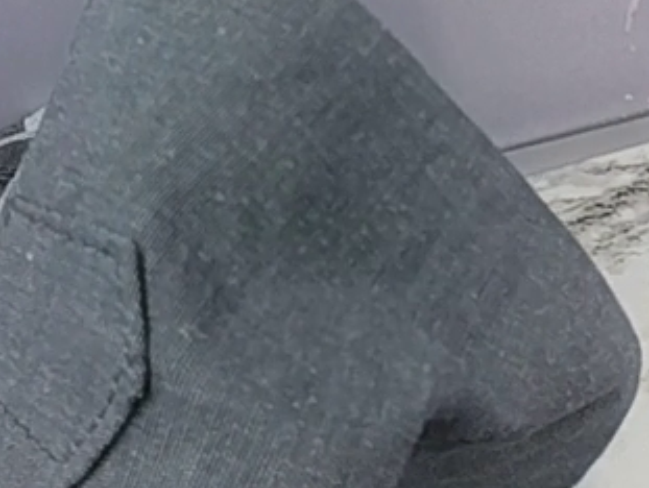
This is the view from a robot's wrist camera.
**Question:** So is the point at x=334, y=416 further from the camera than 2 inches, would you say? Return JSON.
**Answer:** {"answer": true}

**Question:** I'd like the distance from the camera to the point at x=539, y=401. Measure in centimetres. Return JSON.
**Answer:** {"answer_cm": 10.0}

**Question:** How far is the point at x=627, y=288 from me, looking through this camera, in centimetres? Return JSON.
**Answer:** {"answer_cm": 34.8}

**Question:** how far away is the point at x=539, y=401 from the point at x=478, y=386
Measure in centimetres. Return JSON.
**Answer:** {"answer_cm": 1.3}

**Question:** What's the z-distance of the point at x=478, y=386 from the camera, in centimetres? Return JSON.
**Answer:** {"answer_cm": 9.4}

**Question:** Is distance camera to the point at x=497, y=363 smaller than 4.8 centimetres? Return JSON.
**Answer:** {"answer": false}

